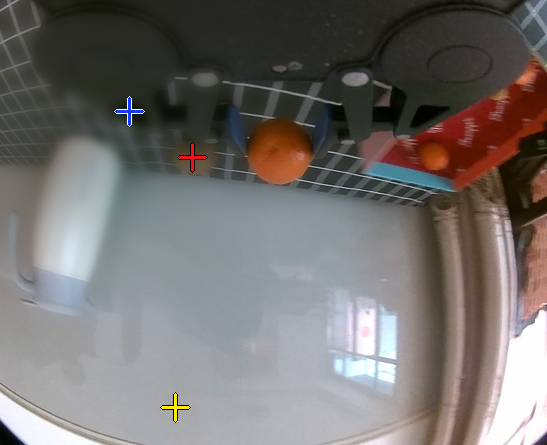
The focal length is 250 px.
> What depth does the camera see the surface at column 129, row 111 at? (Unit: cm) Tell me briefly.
7.2 cm.
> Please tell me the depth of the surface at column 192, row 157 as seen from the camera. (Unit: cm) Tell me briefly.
31.7 cm from the camera.
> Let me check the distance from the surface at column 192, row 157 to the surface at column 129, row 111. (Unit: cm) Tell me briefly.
~25.6 cm
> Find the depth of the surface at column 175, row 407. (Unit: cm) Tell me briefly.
Roughly 32.0 cm.
